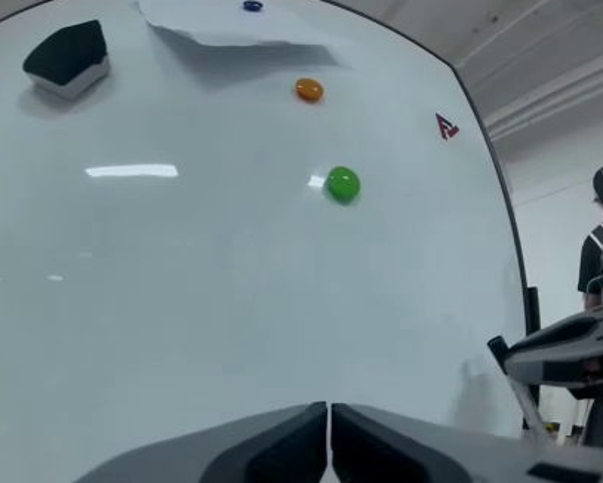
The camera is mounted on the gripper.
Find the distance between pixel (345, 222) and the camera.
18.9 cm.
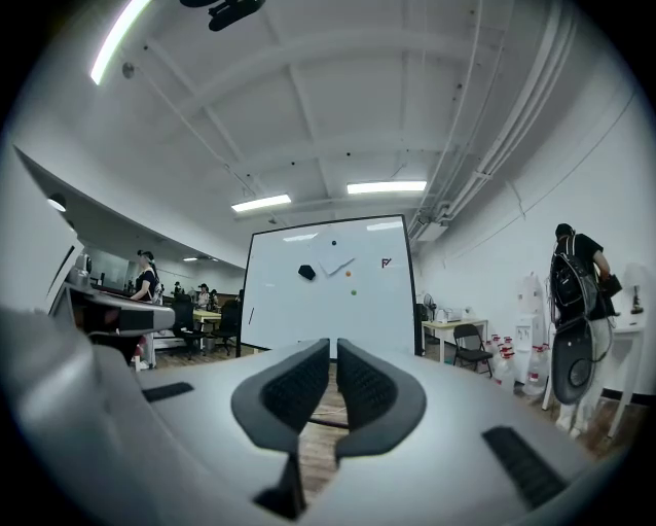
Find the distance between pixel (262, 293) and the camera.
109.3 cm.
